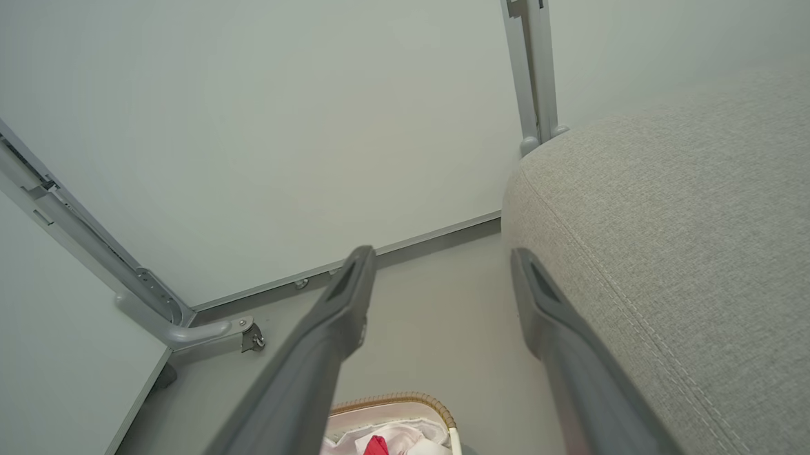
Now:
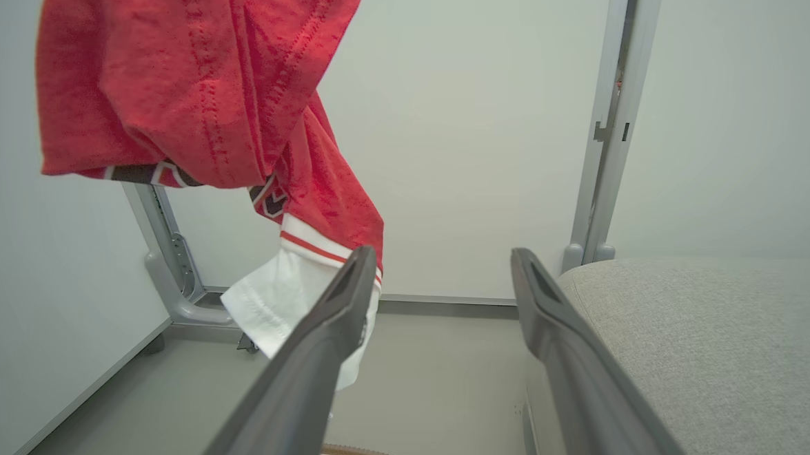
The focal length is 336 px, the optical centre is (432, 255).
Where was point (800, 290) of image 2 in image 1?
[748, 96]
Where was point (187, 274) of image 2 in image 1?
[170, 303]
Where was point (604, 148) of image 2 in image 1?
[525, 23]
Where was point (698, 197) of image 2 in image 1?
[637, 43]
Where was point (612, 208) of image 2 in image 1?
[553, 87]
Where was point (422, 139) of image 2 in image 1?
[333, 80]
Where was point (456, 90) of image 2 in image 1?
[346, 12]
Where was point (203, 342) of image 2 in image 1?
[210, 359]
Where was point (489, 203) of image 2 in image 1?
[428, 125]
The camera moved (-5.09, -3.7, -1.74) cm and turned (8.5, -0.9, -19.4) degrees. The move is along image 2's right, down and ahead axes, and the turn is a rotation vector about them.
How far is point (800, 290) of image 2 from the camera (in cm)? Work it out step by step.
Match in image 1: (748, 96)
Lens distortion: too large to triangulate
Estimated depth ≈ 35.3 cm
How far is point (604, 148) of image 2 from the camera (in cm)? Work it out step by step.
Match in image 1: (525, 23)
Lens distortion: small
Corrected for the turn = (525, 23) rotated by (-8.5, 0.9, 19.4) degrees = (582, 129)
Parallax in x = 582 - 604 = -22 px
Pixels from centre = 582 - 432 = 150 px
Depth = (focal length * move right - pixels from centre * move ahead) / parallax = (336 * (-5.09) - 150 * (-1.74)) / (-22) = (-1710.24 - (-261)) / (-22) = -1449.24 / (-22) = 65.9 cm
